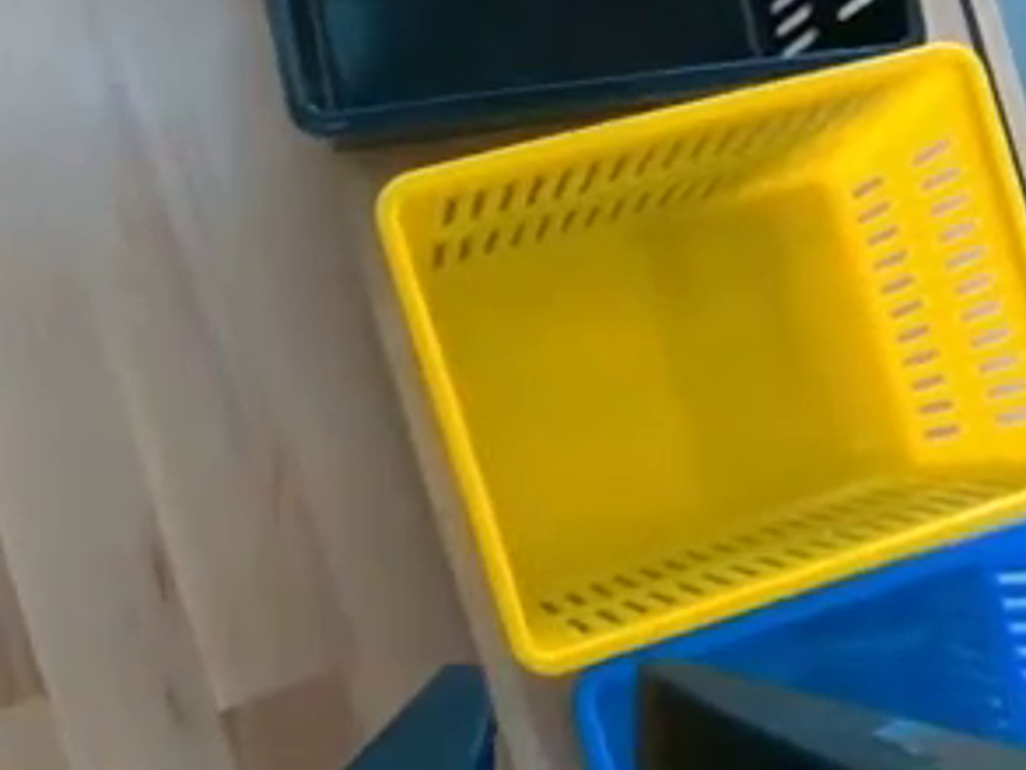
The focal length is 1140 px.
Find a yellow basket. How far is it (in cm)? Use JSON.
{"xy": [740, 337], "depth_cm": 33.3}
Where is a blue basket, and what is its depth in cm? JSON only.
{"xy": [1013, 638], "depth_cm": 33.3}
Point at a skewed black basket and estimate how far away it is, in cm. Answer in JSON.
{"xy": [491, 5], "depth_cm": 35.6}
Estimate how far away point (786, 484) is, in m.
0.333
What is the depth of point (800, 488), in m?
0.333
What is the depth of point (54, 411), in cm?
33.2
